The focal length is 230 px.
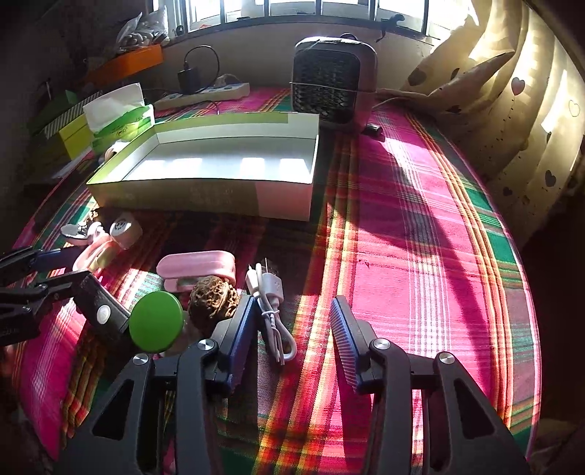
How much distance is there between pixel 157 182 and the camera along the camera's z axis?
15.3cm

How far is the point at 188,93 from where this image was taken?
419mm

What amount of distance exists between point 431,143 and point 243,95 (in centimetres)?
40.1

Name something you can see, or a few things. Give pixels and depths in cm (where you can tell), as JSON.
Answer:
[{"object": "plaid cloth", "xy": [420, 255], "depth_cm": 14.9}, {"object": "open box", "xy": [204, 197], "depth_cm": 16.0}, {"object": "white cable", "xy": [272, 310]}]

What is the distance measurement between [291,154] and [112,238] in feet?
0.649

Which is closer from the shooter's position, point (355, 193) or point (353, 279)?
point (353, 279)

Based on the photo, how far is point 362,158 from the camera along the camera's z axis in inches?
9.15

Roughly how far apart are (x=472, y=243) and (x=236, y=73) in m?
0.685

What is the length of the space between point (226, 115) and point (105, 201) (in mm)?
180

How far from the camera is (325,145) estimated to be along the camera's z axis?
24.9cm

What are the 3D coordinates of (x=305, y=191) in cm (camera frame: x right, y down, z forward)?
(1.0, -3.5, 14.5)

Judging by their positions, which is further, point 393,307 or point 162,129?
point 162,129

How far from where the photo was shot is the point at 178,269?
0.386ft

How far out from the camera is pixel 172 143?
0.273 meters

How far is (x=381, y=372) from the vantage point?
6.4 centimetres

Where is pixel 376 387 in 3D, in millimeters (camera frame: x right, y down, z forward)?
(29, 48, 61)

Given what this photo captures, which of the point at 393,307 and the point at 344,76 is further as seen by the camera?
the point at 344,76

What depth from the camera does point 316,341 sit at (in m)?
0.115
